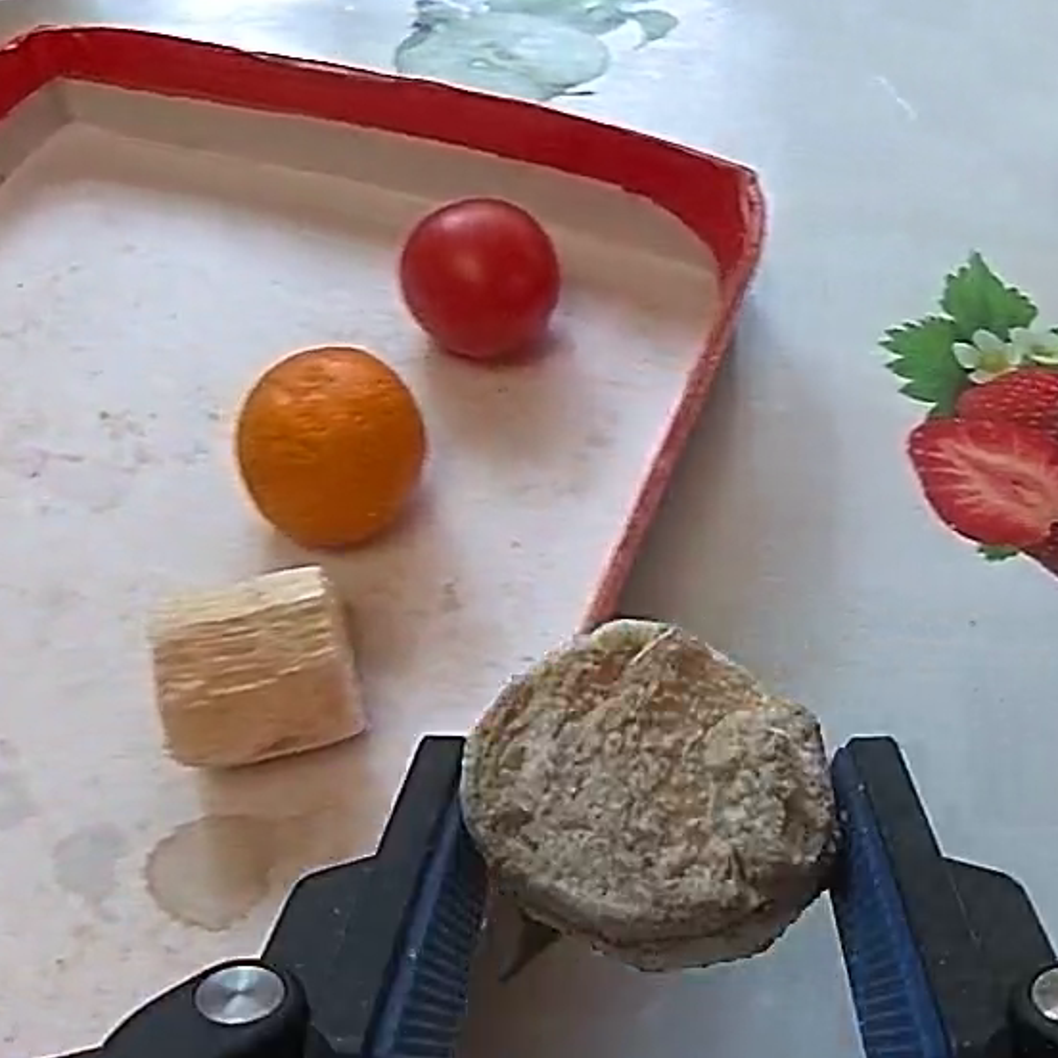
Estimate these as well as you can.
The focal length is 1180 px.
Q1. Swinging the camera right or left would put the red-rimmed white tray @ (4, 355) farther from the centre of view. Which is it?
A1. right

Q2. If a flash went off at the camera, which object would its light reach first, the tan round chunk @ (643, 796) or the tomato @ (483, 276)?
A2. the tan round chunk

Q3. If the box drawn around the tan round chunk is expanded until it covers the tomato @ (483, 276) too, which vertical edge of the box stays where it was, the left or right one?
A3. right

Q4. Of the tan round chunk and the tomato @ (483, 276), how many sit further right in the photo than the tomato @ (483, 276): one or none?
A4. one

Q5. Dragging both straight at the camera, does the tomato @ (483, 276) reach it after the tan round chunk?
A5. yes

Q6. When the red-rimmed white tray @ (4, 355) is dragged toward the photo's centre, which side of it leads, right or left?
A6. right

